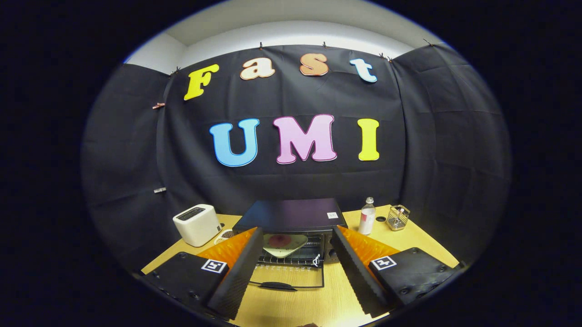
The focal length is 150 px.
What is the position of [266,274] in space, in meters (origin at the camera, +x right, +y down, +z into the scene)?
(-0.092, 0.389, 0.354)

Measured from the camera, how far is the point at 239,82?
2.484 ft

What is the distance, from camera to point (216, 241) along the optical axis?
1.666 ft

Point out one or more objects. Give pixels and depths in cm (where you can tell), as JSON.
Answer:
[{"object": "white toaster", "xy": [197, 224], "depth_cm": 47.4}, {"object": "wire basket", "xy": [398, 217]}, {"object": "small clear bottle", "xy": [367, 216]}, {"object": "dark toaster oven", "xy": [291, 218], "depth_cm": 43.5}, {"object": "light wooden table", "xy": [423, 240]}]

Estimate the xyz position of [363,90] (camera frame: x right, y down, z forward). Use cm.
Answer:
(46.8, -62.8, 81.3)

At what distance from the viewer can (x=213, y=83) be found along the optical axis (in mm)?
739

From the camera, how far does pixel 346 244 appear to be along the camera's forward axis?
100mm

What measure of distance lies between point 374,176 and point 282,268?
0.851m

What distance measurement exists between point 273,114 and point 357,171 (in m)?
0.658

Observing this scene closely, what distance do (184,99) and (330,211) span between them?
122.7cm

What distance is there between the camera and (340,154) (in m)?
0.882

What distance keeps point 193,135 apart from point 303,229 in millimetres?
929

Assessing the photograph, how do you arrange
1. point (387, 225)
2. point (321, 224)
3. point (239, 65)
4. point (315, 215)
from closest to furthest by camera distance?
point (321, 224) < point (315, 215) < point (387, 225) < point (239, 65)

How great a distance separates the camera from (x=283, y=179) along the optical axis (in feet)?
2.916

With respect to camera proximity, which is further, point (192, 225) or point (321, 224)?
point (192, 225)

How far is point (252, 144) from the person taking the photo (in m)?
0.842

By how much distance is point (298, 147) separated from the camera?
866 millimetres

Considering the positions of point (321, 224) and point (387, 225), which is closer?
point (321, 224)
